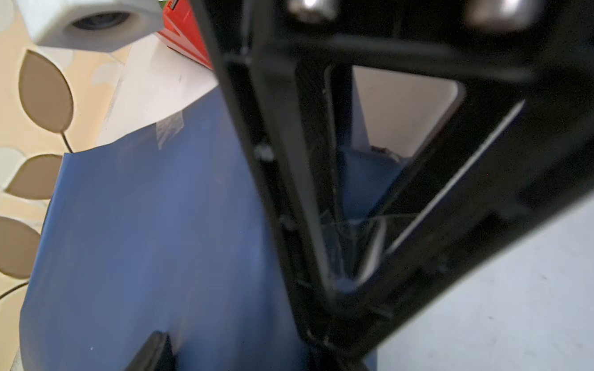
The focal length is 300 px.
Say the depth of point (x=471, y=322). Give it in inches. 4.7 inches, roughly.
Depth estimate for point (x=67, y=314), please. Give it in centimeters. Somewhere near 13.6 centimeters.
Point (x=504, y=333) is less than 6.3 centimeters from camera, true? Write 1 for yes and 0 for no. 0
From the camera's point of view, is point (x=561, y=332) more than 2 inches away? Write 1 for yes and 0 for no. 1
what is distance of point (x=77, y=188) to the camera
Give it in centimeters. Maybe 17.7 centimeters.
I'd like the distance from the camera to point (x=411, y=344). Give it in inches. Roughly 5.0 inches.
